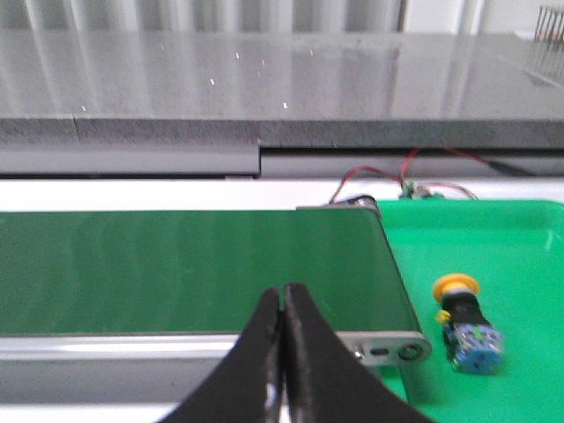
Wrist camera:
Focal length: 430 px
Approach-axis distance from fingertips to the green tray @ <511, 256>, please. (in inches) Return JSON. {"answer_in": 12.1}
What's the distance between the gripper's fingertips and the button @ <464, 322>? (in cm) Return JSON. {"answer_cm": 26.6}
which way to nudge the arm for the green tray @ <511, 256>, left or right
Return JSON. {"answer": "right"}
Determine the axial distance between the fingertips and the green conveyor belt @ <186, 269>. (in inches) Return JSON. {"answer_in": 7.7}
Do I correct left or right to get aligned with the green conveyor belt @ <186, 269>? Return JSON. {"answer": "left"}
